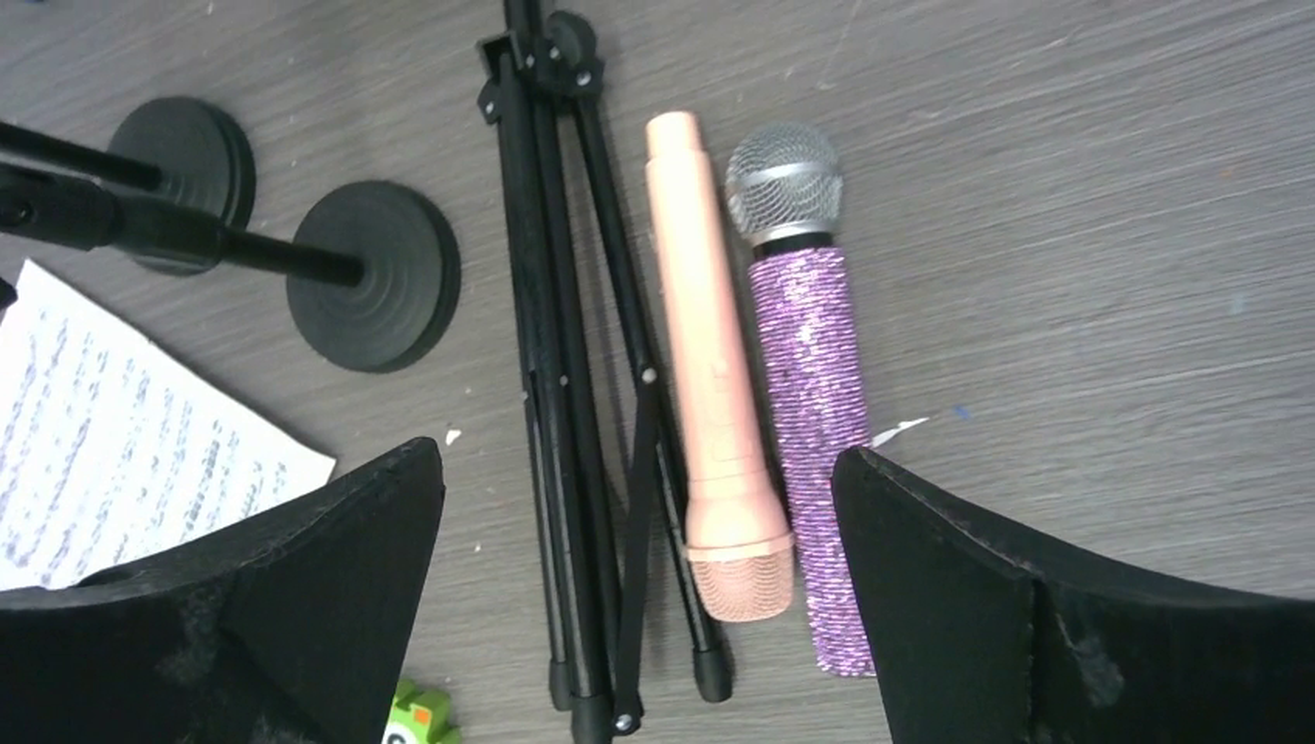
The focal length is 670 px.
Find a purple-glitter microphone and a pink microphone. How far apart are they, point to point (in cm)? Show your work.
Purple-glitter microphone: at (811, 403), depth: about 27.7 cm
Pink microphone: at (715, 389), depth: about 29.4 cm
Difference across the image: about 3.8 cm
Depth difference = 29.4 - 27.7 = 1.7 cm
Straight-line distance = sqrt(difference across the image^2 + depth difference^2) = sqrt(3.8^2 + 1.7^2) = 4.2 cm
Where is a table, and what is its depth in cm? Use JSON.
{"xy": [1086, 233], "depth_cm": 28.5}
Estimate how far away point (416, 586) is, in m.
0.13
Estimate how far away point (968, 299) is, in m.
0.30
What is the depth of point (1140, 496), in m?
0.28
